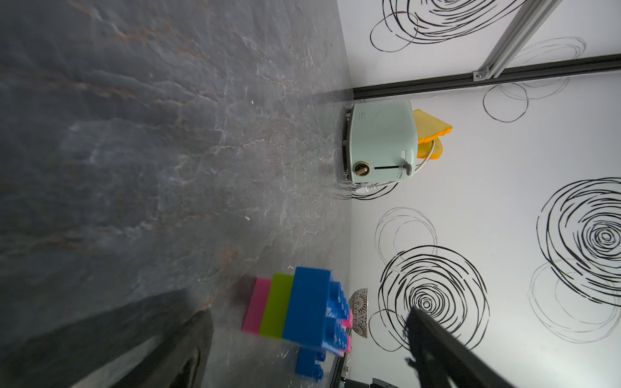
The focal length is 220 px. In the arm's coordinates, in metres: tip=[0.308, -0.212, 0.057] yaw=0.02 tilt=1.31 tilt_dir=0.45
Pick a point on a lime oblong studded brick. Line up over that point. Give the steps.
Lime oblong studded brick: at (275, 316)
Going straight down, the gripper lands at: (210, 301)
Gap right in the picture ~ 0.020 m
Gap up in the picture ~ -0.014 m
Picture right, in the arm's axes = (cos(yaw), sin(yaw)) = (cos(0.02), sin(0.02)) = (1.000, 0.020)
Picture up, in the arm's axes = (-sin(yaw), cos(yaw)) = (-0.020, 1.000)
Move = gap right * picture right + gap up * picture up = 0.020 * (1.000, 0.020) + (-0.014) * (-0.020, 1.000) = (0.020, -0.014) m
New position = tip + move = (0.308, -0.212) + (0.020, -0.014) = (0.328, -0.226) m
Distance to move = sqrt(0.020**2 + (-0.014)**2) = 0.024 m
Already lined up (within 0.02 m)? 0.024 >= 0.02, so no
